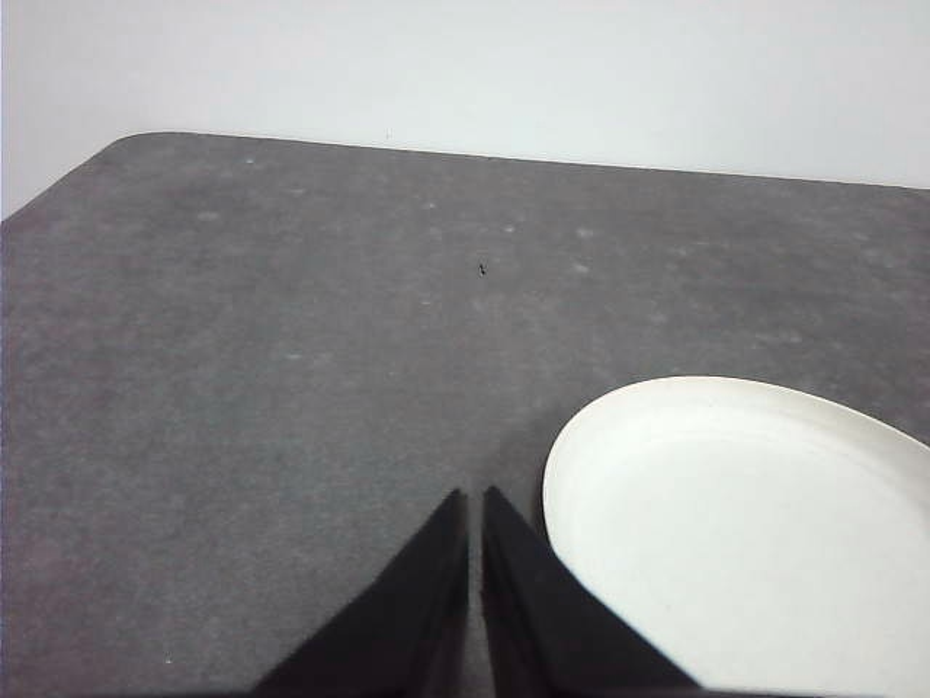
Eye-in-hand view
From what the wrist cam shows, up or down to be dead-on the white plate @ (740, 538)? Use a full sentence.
In the camera picture, the jaws need to travel toward the white plate @ (740, 538) by going down.
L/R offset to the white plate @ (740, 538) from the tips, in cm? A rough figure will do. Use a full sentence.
The lateral offset of the white plate @ (740, 538) from the gripper fingertips is 11 cm right.
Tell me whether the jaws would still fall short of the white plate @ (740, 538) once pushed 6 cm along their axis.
yes
